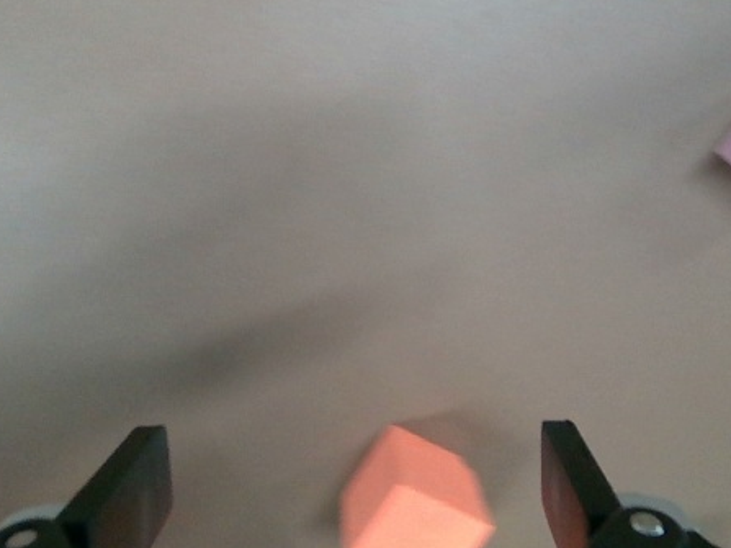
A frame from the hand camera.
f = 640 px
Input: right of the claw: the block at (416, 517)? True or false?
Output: true
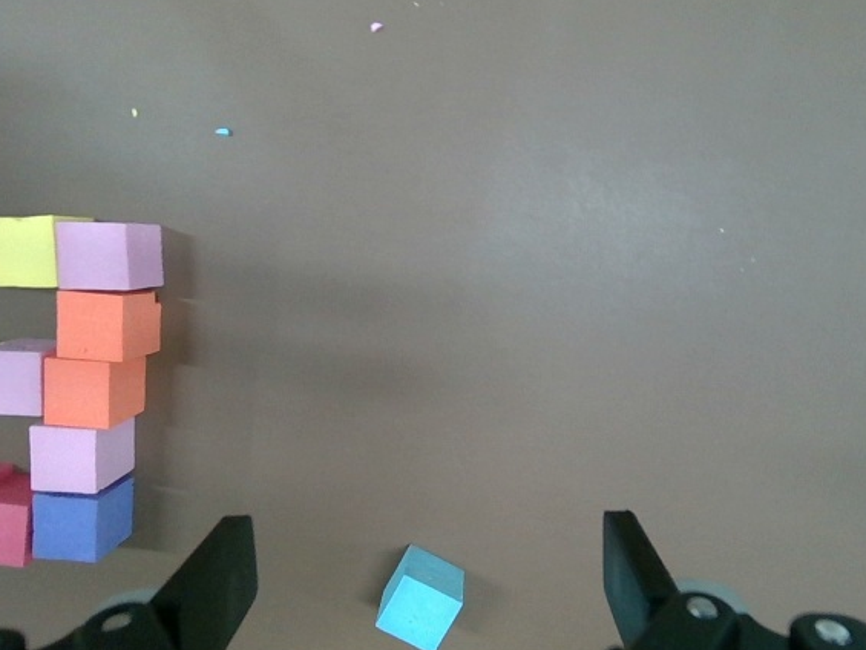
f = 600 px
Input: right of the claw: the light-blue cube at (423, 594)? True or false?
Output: false
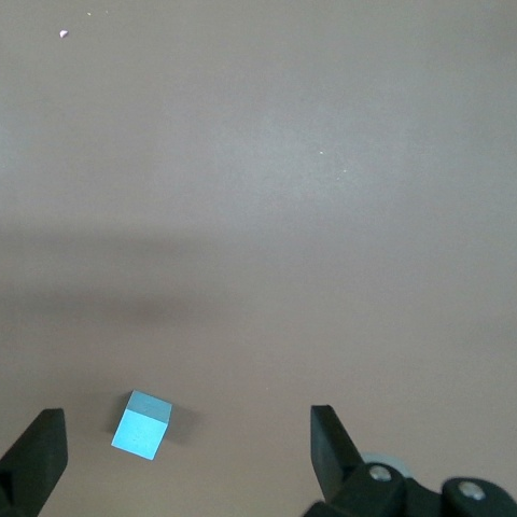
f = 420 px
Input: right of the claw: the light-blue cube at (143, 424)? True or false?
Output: false
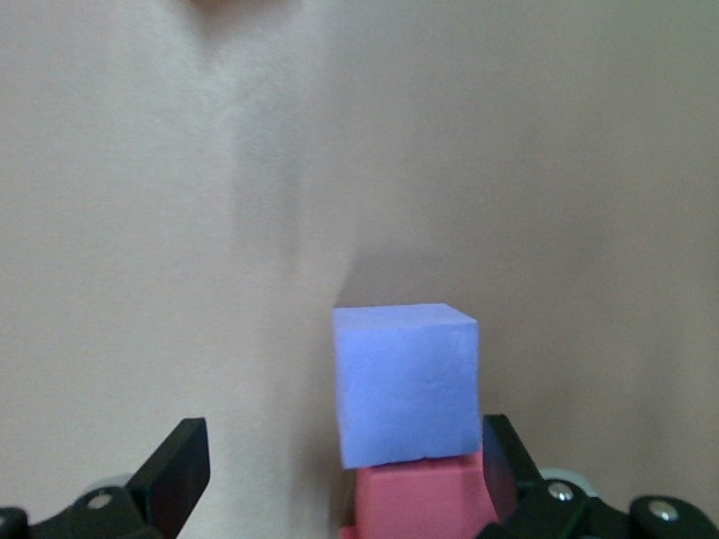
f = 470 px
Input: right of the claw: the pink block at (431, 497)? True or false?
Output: true
